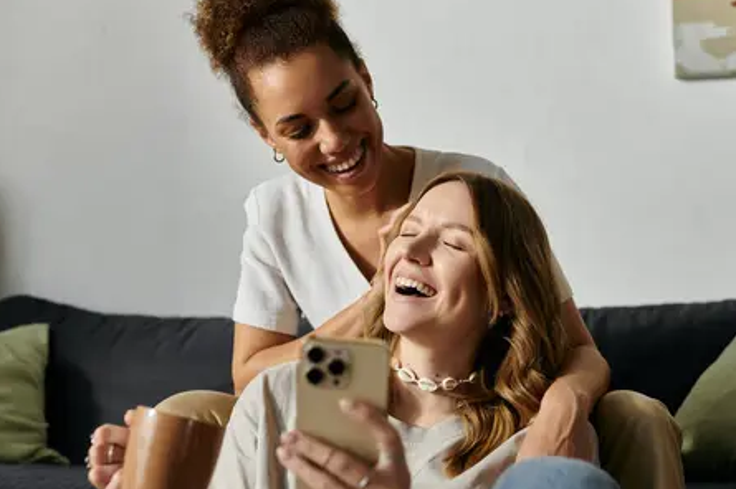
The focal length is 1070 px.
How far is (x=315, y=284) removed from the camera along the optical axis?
1.74 metres

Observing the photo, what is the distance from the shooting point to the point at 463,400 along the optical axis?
1278 mm

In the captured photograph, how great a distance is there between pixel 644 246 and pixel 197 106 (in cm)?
115

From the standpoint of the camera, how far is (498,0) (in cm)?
252

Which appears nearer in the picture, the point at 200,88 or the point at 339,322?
the point at 339,322

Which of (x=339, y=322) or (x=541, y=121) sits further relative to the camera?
(x=541, y=121)

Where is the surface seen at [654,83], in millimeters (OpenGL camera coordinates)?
(649, 366, -2416)

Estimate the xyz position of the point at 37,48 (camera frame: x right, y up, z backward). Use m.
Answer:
(-0.85, 0.51, -2.82)

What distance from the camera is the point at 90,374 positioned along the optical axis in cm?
245

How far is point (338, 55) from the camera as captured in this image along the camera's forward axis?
1568mm

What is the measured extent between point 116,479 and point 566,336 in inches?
26.5

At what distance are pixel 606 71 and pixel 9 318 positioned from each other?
1.53 metres

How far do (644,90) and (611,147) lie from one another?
151mm

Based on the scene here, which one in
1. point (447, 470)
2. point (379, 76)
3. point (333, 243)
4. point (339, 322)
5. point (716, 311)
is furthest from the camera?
point (379, 76)

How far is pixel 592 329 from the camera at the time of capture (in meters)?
2.16

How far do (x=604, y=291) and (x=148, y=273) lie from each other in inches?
44.1

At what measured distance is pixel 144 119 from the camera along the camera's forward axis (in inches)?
108

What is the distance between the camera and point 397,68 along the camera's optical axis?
2573 millimetres

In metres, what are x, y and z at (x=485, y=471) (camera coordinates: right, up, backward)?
(0.13, -0.25, -1.18)

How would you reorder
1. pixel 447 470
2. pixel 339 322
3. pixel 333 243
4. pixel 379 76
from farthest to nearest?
pixel 379 76
pixel 333 243
pixel 339 322
pixel 447 470

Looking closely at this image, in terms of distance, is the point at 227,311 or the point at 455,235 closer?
the point at 455,235

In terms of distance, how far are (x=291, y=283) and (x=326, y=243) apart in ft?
0.30

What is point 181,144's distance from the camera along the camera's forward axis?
107 inches
